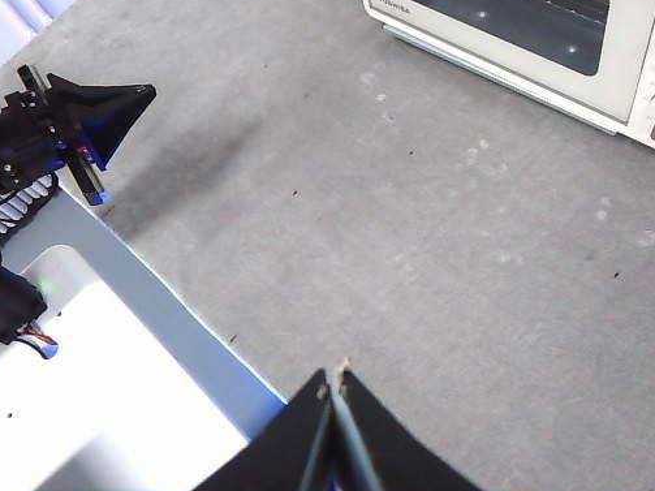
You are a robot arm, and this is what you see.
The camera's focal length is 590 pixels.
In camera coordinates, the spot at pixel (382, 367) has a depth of 48.5 centimetres.
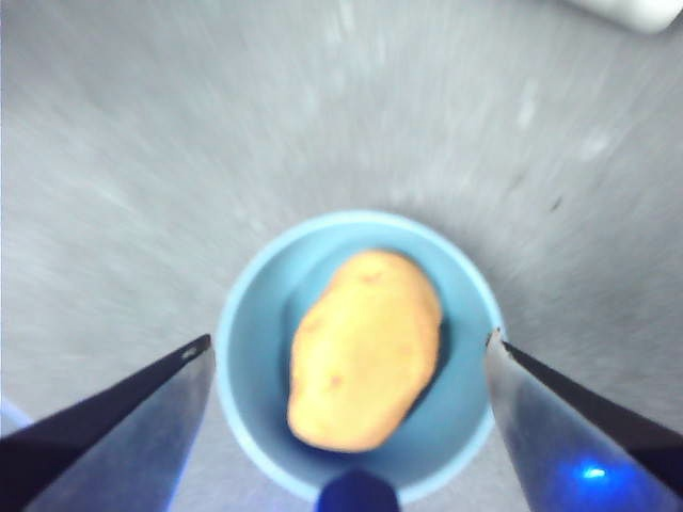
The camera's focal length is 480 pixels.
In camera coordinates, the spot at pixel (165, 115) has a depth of 30.0 centimetres.
